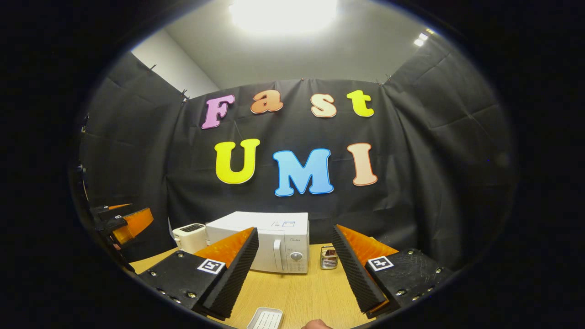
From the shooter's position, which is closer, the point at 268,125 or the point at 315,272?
the point at 315,272

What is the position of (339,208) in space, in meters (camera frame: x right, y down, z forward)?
(0.266, 0.274, 0.820)

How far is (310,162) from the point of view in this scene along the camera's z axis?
0.88 meters

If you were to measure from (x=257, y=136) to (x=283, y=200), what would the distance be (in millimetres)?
490

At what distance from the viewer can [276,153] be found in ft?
2.93

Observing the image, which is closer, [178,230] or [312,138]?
[178,230]

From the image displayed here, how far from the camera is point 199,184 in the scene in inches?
34.15

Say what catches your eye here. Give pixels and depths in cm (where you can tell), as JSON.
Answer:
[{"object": "metal cup", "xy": [327, 263], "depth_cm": 47.0}, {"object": "small white dish", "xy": [264, 319]}, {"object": "white toaster", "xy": [189, 236], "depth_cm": 49.4}]

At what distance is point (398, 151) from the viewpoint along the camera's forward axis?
2.730ft

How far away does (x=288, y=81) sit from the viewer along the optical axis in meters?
1.01

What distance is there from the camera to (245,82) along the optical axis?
212.1cm

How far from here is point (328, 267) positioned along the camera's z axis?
0.46m

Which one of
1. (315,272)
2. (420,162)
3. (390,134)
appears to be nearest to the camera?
(315,272)

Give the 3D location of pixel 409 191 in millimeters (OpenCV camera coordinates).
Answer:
(781, 182, 769)

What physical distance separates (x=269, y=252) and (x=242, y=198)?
18.87 inches

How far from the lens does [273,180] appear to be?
0.86 meters

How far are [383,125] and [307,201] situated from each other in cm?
82.5

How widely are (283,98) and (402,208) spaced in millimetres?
1227
